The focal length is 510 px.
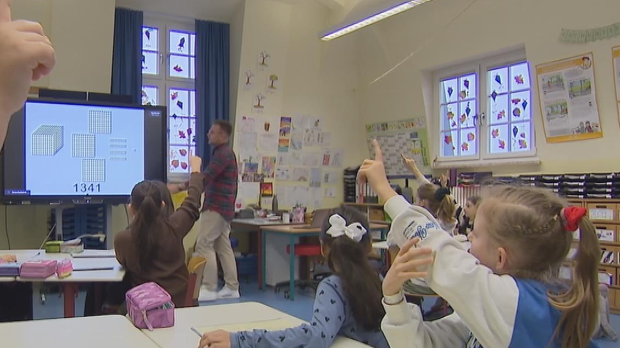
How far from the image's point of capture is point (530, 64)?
5543 mm

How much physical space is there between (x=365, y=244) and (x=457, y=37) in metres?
5.05

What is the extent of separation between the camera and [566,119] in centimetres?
526

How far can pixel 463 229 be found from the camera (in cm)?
422

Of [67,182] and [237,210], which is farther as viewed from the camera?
[237,210]

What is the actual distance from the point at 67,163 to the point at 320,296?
3.56 meters

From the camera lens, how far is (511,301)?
3.76ft

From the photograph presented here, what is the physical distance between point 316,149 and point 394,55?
1.58 metres

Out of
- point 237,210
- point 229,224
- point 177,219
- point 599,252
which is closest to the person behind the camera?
point 599,252

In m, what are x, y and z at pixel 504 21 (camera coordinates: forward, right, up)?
(5.71, 1.99, 1.58)

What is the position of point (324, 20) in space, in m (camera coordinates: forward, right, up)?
(7.00, 0.15, 2.05)

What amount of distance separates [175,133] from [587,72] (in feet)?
14.2

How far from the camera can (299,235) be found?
17.5ft

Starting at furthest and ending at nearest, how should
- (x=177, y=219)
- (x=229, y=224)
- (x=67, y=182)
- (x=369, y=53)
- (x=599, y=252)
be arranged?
(x=369, y=53), (x=229, y=224), (x=67, y=182), (x=177, y=219), (x=599, y=252)

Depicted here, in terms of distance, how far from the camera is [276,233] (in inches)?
222

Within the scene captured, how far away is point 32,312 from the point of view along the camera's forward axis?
10.3ft

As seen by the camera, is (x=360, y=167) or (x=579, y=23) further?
(x=579, y=23)

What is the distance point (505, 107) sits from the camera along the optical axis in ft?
19.6

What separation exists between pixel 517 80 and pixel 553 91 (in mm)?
589

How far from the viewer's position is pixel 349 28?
5952 millimetres

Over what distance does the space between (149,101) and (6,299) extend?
3485 millimetres

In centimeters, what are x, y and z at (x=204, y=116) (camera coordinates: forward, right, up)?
(616, -131, 71)

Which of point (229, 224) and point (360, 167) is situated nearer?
point (360, 167)
